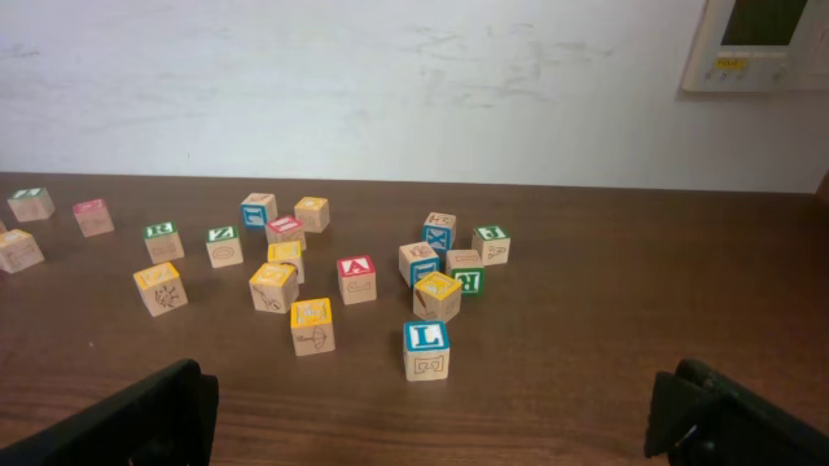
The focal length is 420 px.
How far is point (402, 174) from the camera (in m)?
0.63
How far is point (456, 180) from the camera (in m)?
0.63
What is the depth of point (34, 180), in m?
0.62
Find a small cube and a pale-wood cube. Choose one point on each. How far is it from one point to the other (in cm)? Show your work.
Small cube: at (157, 280), depth ≈ 35.8 cm
Pale-wood cube: at (275, 289), depth ≈ 35.4 cm
Offset across the image ≈ 10.3 cm
Depth offset = 35.8 - 35.4 = 0.4 cm
Straight-line distance = sqrt(offset across the image^2 + depth offset^2) = sqrt(10.3^2 + 0.4^2) = 10.3 cm
